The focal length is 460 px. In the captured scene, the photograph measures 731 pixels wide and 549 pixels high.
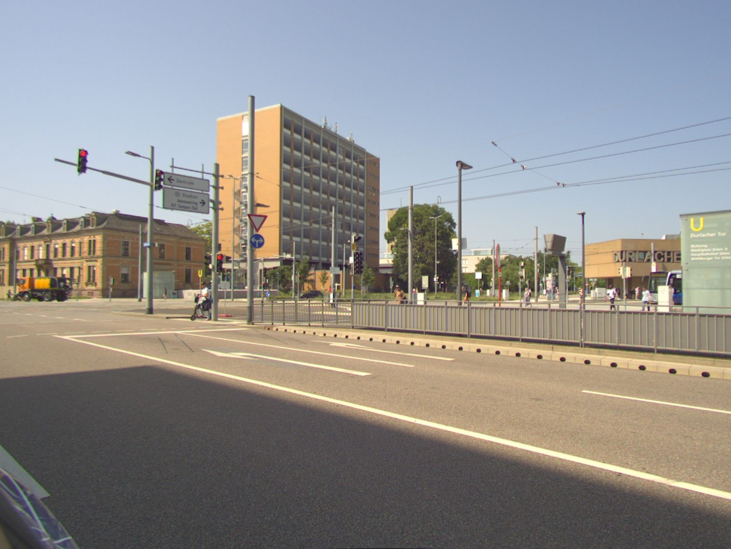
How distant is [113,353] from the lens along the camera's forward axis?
9760mm

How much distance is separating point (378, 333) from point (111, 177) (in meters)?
12.3

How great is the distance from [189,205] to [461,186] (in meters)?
12.8

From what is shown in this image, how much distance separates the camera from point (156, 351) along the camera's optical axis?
10.2 m

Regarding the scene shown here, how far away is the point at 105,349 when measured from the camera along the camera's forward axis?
33.6ft

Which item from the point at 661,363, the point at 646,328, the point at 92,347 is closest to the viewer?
the point at 661,363

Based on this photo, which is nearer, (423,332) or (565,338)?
(565,338)

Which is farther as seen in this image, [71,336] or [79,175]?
[79,175]

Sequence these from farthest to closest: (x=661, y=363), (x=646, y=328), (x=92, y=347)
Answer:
(x=92, y=347) > (x=646, y=328) > (x=661, y=363)

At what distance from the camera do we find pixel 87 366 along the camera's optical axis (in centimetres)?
839

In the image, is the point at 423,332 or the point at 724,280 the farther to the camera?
the point at 724,280

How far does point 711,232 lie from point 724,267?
1.37 meters

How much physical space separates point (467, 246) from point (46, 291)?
6434 cm

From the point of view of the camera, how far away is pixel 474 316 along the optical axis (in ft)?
38.3

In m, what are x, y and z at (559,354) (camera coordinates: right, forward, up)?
(4.17, 9.59, -1.67)

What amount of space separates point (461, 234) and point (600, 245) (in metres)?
56.7

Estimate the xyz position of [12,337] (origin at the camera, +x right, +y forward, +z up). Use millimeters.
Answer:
(-9875, 13284, -1722)

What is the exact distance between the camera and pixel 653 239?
56253mm

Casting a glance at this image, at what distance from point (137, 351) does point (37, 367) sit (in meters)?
2.08

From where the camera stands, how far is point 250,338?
13450 mm

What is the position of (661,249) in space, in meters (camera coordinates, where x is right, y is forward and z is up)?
(37.84, 56.39, 3.08)

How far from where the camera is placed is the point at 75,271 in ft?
262

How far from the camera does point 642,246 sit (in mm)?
56166
